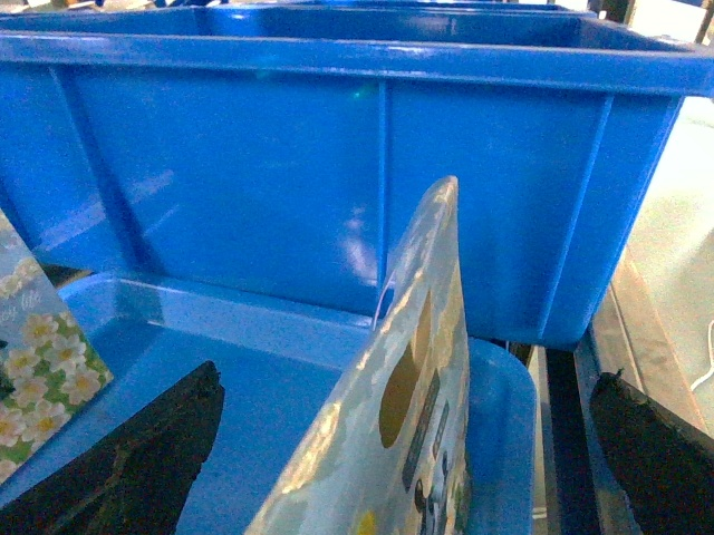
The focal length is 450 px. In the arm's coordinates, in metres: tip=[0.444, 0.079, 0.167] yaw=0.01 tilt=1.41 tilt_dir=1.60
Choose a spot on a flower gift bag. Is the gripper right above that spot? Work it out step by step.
Flower gift bag: at (407, 414)
Where the gripper would land: (407, 379)
Offset right in the image: about -0.001 m
Offset up in the image: about -0.002 m
Image right, in the arm's axes = (cos(yaw), sin(yaw)) = (cos(0.01), sin(0.01)) = (1.000, 0.010)
Image up, in the arm's axes = (-sin(yaw), cos(yaw)) = (-0.010, 1.000)
Move = offset right * image right + offset up * image up = -0.001 * (1.000, 0.010) + (-0.002) * (-0.010, 1.000) = (-0.001, -0.002) m
Target = tip + move = (0.444, 0.079) + (-0.001, -0.002) = (0.443, 0.077) m
Length of the move = sqrt((-0.001)^2 + (-0.002)^2) = 0.002 m
Lined up (within 0.02 m)? 0.002 < 0.02, so yes
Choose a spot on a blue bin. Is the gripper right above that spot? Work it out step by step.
Blue bin: at (336, 167)
Where the gripper would land: (407, 379)
Offset right in the image: about -0.030 m
Offset up in the image: about 0.158 m
Image right, in the arm's axes = (cos(yaw), sin(yaw)) = (cos(0.01), sin(0.01)) = (1.000, 0.010)
Image up, in the arm's axes = (-sin(yaw), cos(yaw)) = (-0.010, 1.000)
Move = offset right * image right + offset up * image up = -0.030 * (1.000, 0.010) + 0.158 * (-0.010, 1.000) = (-0.032, 0.158) m
Target = tip + move = (0.444, 0.079) + (-0.032, 0.158) = (0.412, 0.237) m
Length of the move = sqrt((-0.032)^2 + 0.158^2) = 0.161 m
Lined up (within 0.02 m)? 0.161 >= 0.02, so no
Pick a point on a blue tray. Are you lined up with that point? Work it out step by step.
Blue tray: at (224, 357)
Where the gripper would land: (407, 379)
Offset right in the image: about -0.118 m
Offset up in the image: about 0.129 m
Image right, in the arm's axes = (cos(yaw), sin(yaw)) = (cos(0.01), sin(0.01)) = (1.000, 0.010)
Image up, in the arm's axes = (-sin(yaw), cos(yaw)) = (-0.010, 1.000)
Move = offset right * image right + offset up * image up = -0.118 * (1.000, 0.010) + 0.129 * (-0.010, 1.000) = (-0.119, 0.128) m
Target = tip + move = (0.444, 0.079) + (-0.119, 0.128) = (0.325, 0.207) m
Length of the move = sqrt((-0.119)^2 + 0.128^2) = 0.175 m
Lined up (within 0.02 m)? 0.175 >= 0.02, so no
